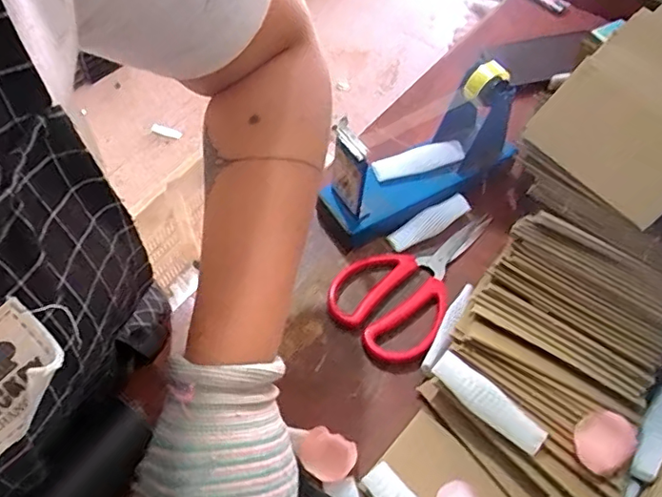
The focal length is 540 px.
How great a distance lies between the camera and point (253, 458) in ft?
0.861

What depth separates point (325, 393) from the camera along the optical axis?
45.2cm

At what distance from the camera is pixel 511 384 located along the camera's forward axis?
16.59 inches

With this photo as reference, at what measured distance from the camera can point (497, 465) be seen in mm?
411

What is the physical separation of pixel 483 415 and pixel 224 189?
257 millimetres

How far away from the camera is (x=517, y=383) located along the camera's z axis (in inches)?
16.60

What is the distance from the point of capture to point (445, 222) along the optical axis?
535 millimetres

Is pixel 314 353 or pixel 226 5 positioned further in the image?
pixel 314 353

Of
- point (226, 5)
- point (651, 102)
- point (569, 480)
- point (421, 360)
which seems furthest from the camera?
point (651, 102)

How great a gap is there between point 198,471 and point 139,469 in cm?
3.5

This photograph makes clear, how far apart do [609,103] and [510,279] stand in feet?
0.673

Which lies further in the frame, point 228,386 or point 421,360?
point 421,360

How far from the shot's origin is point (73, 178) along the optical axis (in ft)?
0.659

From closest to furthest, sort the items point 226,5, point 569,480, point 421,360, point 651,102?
point 226,5, point 569,480, point 421,360, point 651,102

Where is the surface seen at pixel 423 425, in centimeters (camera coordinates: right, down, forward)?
(7.4, 14.2, 44.1)

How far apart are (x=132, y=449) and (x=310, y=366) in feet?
0.672

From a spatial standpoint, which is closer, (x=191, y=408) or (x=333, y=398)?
(x=191, y=408)

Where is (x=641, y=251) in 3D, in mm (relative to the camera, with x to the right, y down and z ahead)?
(260, 2, 470)

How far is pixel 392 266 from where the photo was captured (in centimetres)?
51.2

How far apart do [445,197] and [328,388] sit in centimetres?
21.8

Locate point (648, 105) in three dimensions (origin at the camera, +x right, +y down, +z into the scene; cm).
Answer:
(28.2, -12.7, 49.7)

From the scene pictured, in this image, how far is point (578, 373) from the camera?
422mm

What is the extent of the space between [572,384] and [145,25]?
37.7 centimetres
